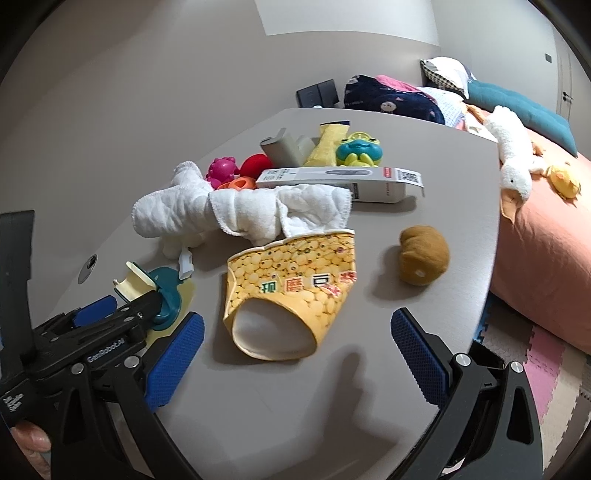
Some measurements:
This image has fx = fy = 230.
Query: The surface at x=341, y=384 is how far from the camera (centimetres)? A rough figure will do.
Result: 11 centimetres
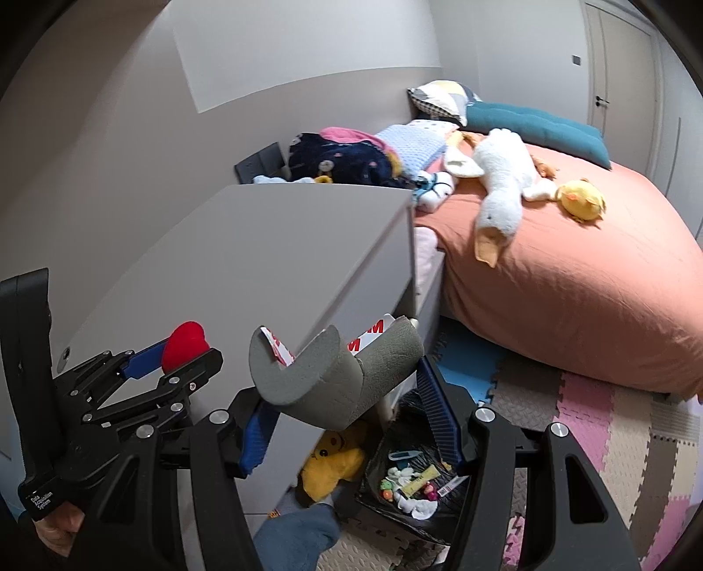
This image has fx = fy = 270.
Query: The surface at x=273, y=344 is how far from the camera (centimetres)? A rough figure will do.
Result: 9 centimetres
